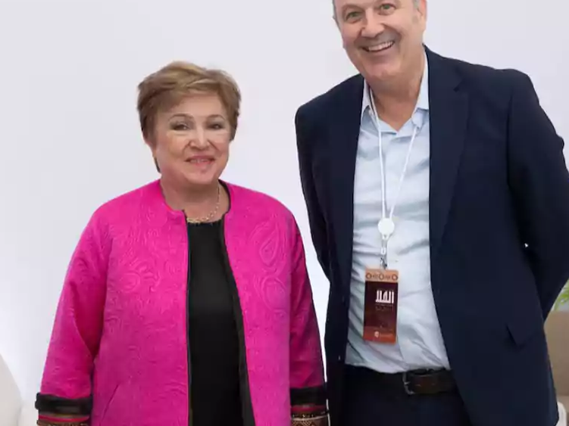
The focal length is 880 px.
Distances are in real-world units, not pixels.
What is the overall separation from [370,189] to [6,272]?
3.14m

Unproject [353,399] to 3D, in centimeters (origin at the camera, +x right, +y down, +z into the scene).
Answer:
(14, 38, 176)

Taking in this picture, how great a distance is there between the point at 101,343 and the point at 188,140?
46cm

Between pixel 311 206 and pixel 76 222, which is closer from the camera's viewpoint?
pixel 311 206

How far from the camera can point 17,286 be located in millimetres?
4450

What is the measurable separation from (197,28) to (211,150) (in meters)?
2.92

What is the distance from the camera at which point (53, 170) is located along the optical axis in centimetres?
447

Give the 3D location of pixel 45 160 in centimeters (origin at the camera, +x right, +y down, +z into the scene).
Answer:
(-121, -27, 446)

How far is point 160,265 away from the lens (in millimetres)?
1817

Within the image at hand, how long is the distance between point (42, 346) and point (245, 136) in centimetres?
151

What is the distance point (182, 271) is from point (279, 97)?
10.0 ft

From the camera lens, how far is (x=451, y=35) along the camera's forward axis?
4.99 m

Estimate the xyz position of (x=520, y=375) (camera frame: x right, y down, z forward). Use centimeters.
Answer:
(46, 32, 171)

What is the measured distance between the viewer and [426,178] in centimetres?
169

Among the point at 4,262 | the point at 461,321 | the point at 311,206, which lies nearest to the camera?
the point at 461,321

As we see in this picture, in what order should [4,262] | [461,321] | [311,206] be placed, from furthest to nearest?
[4,262], [311,206], [461,321]

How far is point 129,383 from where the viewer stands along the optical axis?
1.80 m

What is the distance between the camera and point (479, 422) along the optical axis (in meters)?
1.64

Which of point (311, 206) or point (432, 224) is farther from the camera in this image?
point (311, 206)

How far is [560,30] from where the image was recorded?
5135mm

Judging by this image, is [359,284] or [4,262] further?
[4,262]

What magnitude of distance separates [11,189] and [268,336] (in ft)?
9.70

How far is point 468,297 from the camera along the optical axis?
65.4 inches
